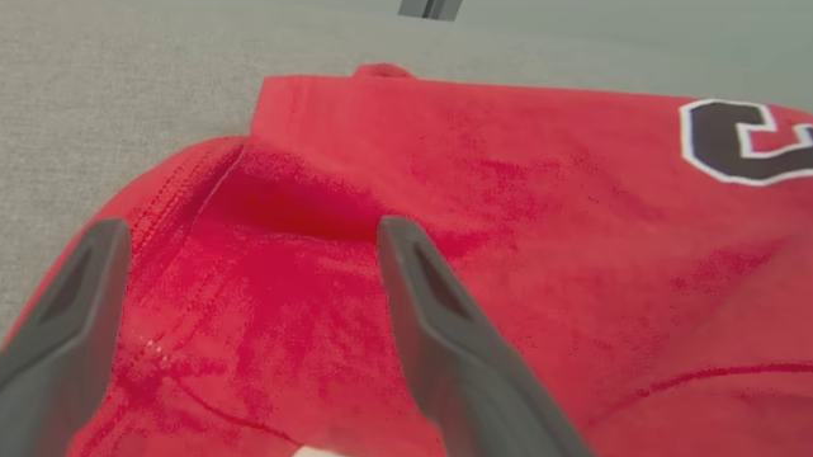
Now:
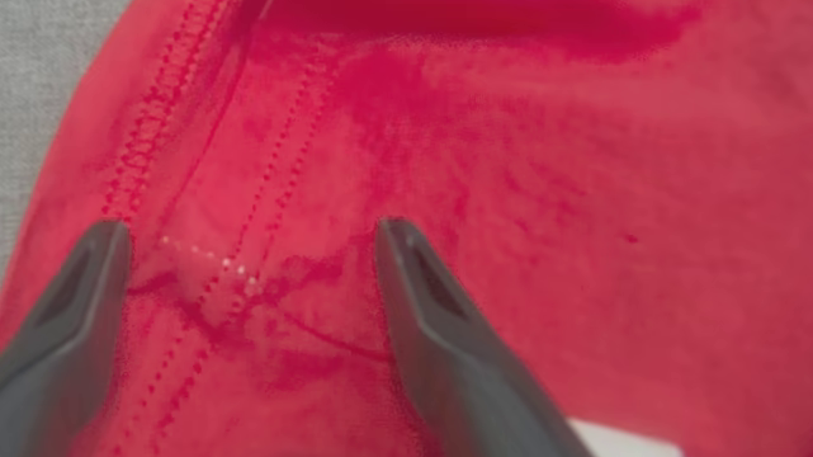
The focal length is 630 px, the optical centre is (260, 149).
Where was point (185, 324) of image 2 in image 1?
[116, 385]
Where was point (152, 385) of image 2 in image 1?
[91, 422]
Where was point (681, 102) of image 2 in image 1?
hidden
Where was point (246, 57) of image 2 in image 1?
[188, 234]
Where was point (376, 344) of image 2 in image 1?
[241, 413]
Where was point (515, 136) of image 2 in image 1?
[349, 300]
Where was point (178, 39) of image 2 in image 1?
[146, 214]
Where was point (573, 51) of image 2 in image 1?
hidden
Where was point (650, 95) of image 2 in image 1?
hidden
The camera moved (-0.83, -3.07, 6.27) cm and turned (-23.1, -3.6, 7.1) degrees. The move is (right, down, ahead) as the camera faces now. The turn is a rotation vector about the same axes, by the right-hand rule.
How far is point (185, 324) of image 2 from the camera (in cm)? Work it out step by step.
Same point in image 1: (116, 385)
Lens distortion: small
Corrected for the turn = (116, 385) rotated by (23.1, 3.6, -7.1) degrees = (178, 132)
Shift in y = 132 - 324 = -192 px
Pixels from centre = 132 - 149 = -17 px
Depth = (focal length * move down - pixels from centre * move ahead) / shift = (630 * (-3.07) - (-17) * 6.27) / (-192) = (-1934.1 - (-106.59)) / (-192) = -1827.51 / (-192) = 9.5 cm
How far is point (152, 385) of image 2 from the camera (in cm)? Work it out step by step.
Same point in image 1: (91, 422)
Lens distortion: small
Corrected for the turn = (91, 422) rotated by (23.1, 3.6, -7.1) degrees = (162, 166)
Shift in y = 166 - 385 = -219 px
Pixels from centre = 166 - 149 = 17 px
Depth = (focal length * move down - pixels from centre * move ahead) / shift = (630 * (-3.07) - 17 * 6.27) / (-219) = (-1934.1 - 106.59) / (-219) = -2040.69 / (-219) = 9.3 cm
